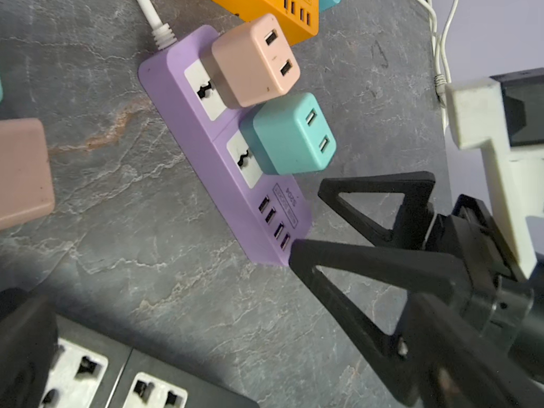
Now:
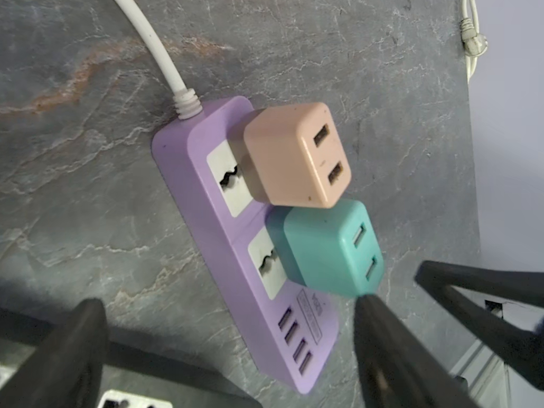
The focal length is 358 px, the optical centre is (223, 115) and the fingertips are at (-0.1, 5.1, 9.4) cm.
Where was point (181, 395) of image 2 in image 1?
[194, 385]
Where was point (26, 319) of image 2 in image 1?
[73, 314]
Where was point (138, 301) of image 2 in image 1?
[157, 310]
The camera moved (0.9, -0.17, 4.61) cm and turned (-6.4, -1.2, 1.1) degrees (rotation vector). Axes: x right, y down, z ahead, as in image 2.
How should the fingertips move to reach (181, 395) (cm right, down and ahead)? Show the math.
Same point in image 1: (194, 385)
Lens distortion: small
Without the rotation = (194, 385) rotated by (6.4, 1.2, -1.1) degrees = (208, 327)
Parallax in y = 327 - 395 = -68 px
Pixels from centre = 327 - 115 = 212 px
Depth = (focal length * move down - pixels from centre * move ahead) / parallax = (358 * (-0.17) - 212 * 4.61) / (-68) = (-60.86 - 977.32) / (-68) = -1038.18 / (-68) = 15.3 cm
Right of the camera: about -1.8 cm
Down from the camera: about 11.2 cm
Offset = (right, down, depth) - fingertips = (-1.8, 11.2, 15.3) - (-0.1, 5.1, 9.4) = (-1.7, 6.1, 5.9) cm
Between the fingers? no
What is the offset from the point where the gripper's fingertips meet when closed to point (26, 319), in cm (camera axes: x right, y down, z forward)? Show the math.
Same point in image 1: (73, 314)
Lens distortion: small
Without the rotation = (73, 314) rotated by (6.4, 1.2, -1.1) degrees = (93, 266)
Parallax in x = 93 - 26 = 67 px
Pixels from centre = 93 - 223 = -130 px
Depth = (focal length * move right - pixels from centre * move ahead) / parallax = (358 * 0.9 - (-130) * 4.61) / 67 = (322.2 - (-599.3)) / 67 = 921.5 / 67 = 13.8 cm
Right of the camera: about -7.7 cm
Down from the camera: about 7.4 cm
Offset = (right, down, depth) - fingertips = (-7.7, 7.4, 13.8) - (-0.1, 5.1, 9.4) = (-7.6, 2.3, 4.4) cm
Between the fingers? no
